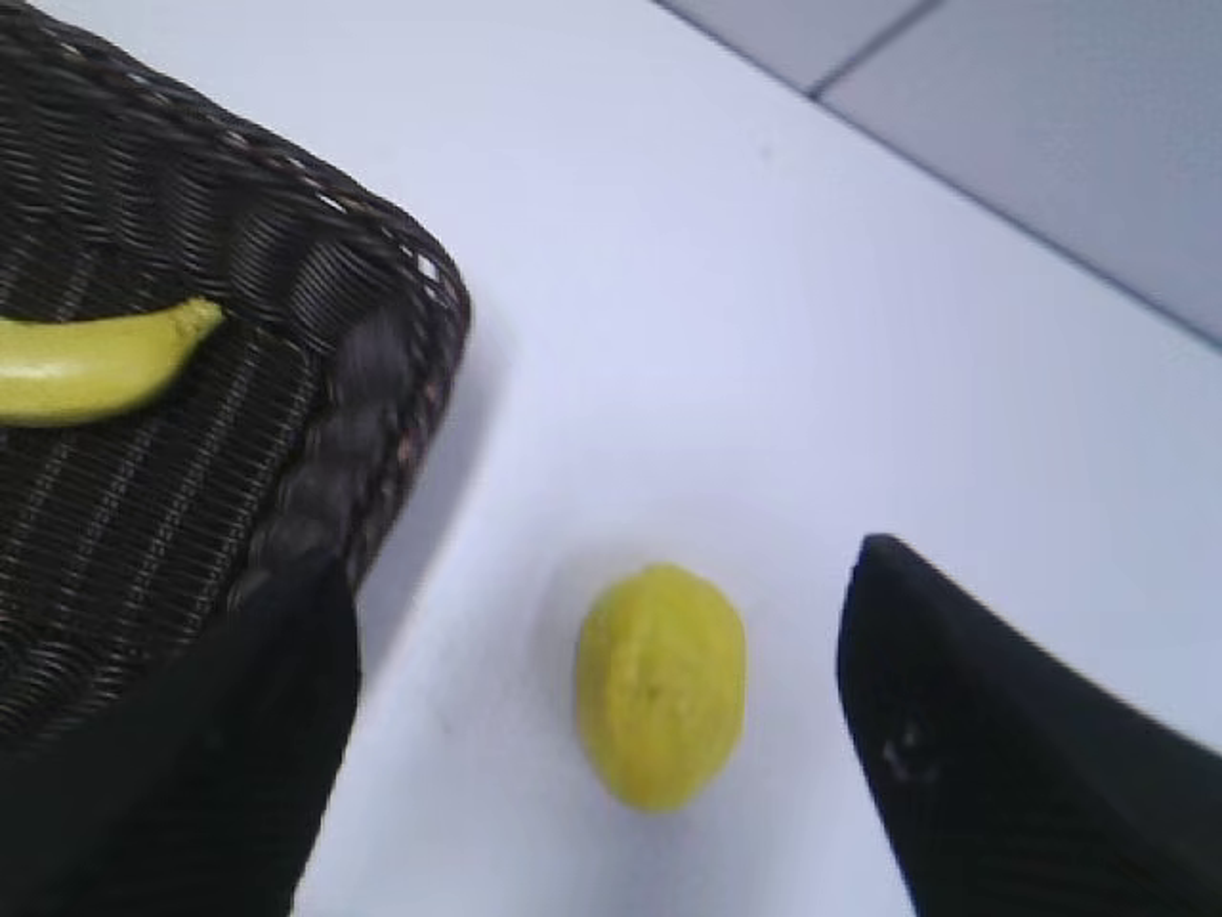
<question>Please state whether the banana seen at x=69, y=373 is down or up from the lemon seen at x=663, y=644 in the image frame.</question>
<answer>up</answer>
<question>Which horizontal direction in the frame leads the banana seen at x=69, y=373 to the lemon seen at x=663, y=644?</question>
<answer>right</answer>
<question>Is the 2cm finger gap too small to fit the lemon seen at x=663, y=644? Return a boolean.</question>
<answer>true</answer>
